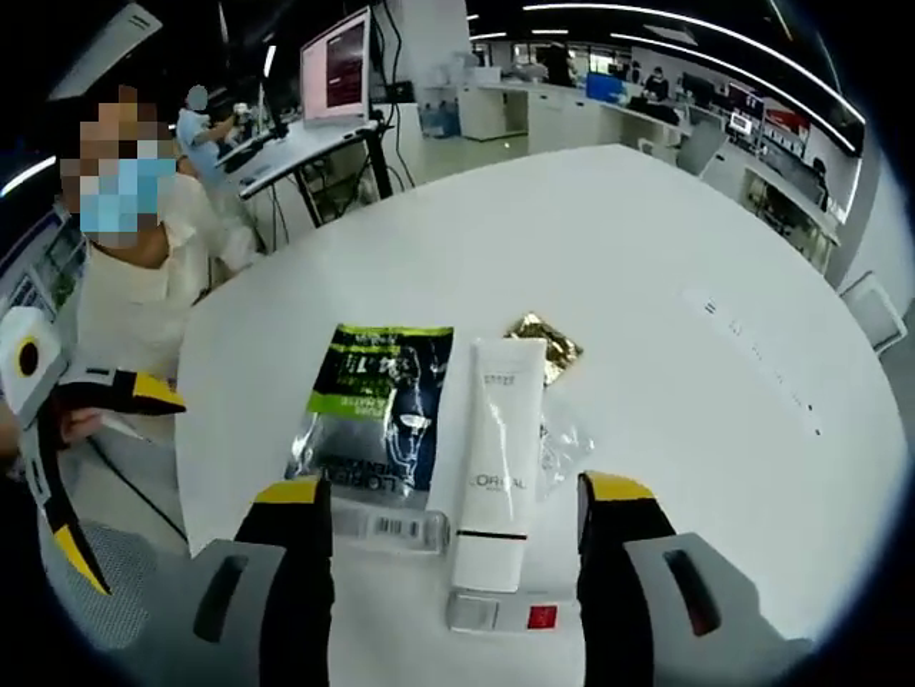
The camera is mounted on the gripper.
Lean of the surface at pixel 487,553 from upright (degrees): 84°
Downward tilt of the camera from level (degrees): 51°
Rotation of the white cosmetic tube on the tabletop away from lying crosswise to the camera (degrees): 85°
